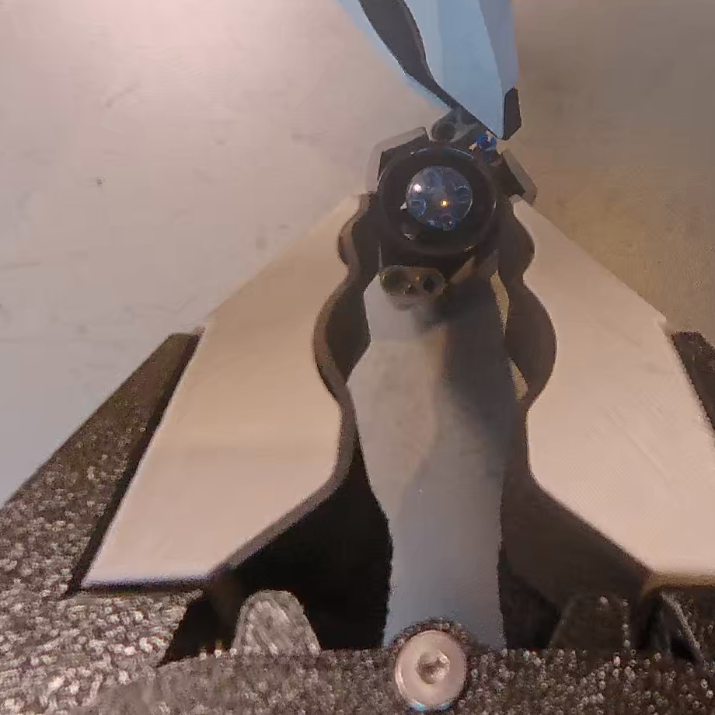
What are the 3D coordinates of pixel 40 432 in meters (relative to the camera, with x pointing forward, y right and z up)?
(0.194, -0.085, -0.018)

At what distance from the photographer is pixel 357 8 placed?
0.449 feet

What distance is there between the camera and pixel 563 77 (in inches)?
6.96

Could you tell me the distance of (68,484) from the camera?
0.080 meters

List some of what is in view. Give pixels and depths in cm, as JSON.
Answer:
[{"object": "white table", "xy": [28, 92], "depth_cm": 20.4}, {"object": "bluish lens", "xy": [435, 197], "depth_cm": 14.3}]

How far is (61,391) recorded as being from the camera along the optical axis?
0.194 m

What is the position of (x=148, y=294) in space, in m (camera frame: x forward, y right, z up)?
(0.192, -0.058, 0.021)

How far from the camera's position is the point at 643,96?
0.172 metres

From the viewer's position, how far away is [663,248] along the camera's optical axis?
0.169 metres

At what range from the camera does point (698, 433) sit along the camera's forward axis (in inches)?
2.97

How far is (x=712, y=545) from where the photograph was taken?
6.5 centimetres
